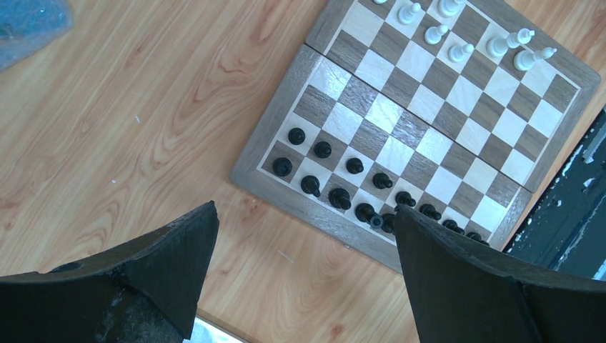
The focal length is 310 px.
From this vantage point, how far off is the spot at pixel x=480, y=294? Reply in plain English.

The estimated depth of the spot at pixel x=480, y=294 from the camera is 3.0 in.

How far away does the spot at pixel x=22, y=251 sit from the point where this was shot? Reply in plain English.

The spot at pixel x=22, y=251 is at a depth of 11.5 in.

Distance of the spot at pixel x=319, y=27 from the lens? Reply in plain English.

The spot at pixel x=319, y=27 has a depth from the camera of 11.1 in.

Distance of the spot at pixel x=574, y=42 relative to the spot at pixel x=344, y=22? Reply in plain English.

Measured point to point, the spot at pixel x=344, y=22 and the spot at pixel x=574, y=42 are 10.8 in apart.

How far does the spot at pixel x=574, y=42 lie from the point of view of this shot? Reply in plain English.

Looking through the camera, the spot at pixel x=574, y=42 is about 13.6 in away.

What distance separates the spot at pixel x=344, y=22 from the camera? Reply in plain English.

The spot at pixel x=344, y=22 lies at roughly 11.2 in from the camera.

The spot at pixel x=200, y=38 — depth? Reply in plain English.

The spot at pixel x=200, y=38 sits 11.5 in from the camera.

